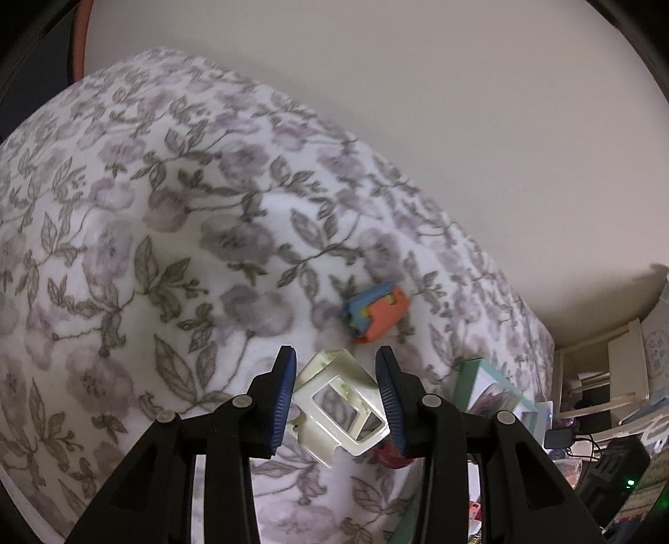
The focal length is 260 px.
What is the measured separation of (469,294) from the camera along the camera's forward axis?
0.357m

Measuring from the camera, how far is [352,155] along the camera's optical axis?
35.5cm

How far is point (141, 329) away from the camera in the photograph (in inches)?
6.58

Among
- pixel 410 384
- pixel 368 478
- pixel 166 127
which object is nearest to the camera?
pixel 410 384

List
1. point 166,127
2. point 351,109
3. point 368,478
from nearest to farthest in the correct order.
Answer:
1. point 368,478
2. point 166,127
3. point 351,109

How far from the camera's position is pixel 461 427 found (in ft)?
0.208

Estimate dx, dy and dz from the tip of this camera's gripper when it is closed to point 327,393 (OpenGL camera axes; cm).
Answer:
(-0.5, -6.0, -8.8)

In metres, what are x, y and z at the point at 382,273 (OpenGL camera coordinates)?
(0.057, 0.016, -0.293)

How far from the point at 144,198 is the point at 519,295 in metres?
0.652

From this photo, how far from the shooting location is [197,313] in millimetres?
195

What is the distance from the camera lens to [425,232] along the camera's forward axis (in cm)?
35.9

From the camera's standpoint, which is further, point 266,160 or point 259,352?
point 266,160

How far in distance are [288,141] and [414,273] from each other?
0.248 m

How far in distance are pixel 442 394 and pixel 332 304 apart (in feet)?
0.574

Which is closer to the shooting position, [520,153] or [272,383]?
[272,383]

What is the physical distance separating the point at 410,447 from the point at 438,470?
1.7 centimetres

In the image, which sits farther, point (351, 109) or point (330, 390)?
point (351, 109)

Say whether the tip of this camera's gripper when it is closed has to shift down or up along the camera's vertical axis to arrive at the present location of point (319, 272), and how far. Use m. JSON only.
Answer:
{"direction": "up", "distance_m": 0.050}

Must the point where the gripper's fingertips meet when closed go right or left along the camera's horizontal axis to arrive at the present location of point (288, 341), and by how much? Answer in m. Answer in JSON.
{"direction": "left", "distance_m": 0.040}

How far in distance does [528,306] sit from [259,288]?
0.561 metres

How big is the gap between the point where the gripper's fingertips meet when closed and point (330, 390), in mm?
108

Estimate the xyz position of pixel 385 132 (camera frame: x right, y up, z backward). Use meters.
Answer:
(0.085, 0.254, -0.361)

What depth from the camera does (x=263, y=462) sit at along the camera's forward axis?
0.172 meters

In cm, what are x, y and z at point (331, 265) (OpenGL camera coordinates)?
(-0.2, 2.3, -27.0)

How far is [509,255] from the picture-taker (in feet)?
1.362

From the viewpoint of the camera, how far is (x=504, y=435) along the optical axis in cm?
5.6

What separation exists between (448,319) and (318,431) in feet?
0.839
